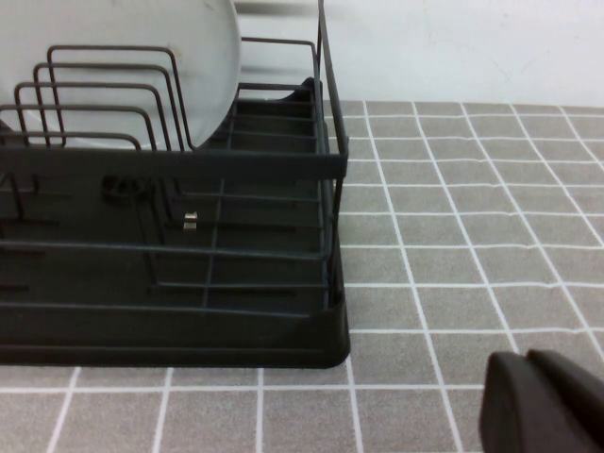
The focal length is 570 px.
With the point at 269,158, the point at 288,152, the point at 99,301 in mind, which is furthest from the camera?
the point at 288,152

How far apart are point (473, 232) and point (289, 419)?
6.58 inches

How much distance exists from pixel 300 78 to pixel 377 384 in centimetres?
28.4

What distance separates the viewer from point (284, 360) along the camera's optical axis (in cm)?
25.1

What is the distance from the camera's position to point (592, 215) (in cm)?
35.7

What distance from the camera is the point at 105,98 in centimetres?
31.6

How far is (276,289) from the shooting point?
0.28 m

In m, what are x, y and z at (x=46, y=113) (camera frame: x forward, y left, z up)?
(0.315, 0.138, 0.068)

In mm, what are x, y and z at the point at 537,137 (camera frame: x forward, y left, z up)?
(433, -178, 76)

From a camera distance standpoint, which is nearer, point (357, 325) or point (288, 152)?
point (357, 325)

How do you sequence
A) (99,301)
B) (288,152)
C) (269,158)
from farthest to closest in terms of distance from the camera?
(288,152) > (99,301) > (269,158)

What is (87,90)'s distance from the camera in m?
0.31

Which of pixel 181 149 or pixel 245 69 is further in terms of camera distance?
pixel 245 69

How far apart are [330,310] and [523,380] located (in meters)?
0.14

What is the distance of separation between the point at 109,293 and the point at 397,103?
0.957 feet

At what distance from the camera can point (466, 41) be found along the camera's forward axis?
442 millimetres

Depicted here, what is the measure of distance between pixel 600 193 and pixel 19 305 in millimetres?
348

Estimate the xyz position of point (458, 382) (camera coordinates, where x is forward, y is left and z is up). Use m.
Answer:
(0.252, -0.069, -0.063)

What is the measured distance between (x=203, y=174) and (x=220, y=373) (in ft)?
0.31

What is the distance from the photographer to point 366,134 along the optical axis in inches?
16.68

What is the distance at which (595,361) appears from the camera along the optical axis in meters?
0.27

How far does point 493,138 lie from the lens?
428 mm
